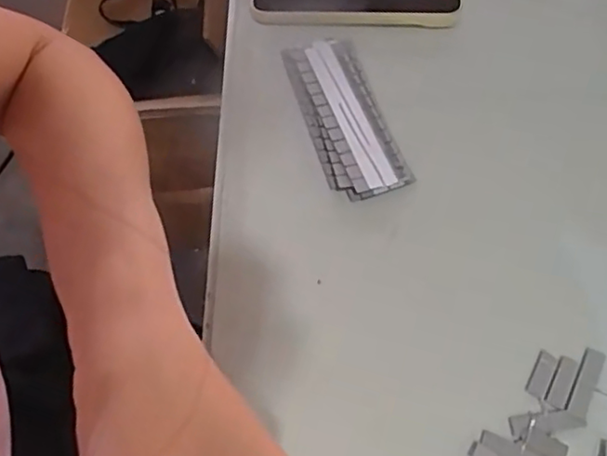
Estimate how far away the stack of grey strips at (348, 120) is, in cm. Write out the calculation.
Opposite edges: (306, 46), (378, 196)
True size ≈ 11.4 cm
Apparent size = sqrt((378 - 306)^2 + (196 - 46)^2) = 166 px
Focal length ≈ 620 px
Distance from the camera = focal length * true size / apparent size = 620 * 11.4 / 166 = 42.6 cm
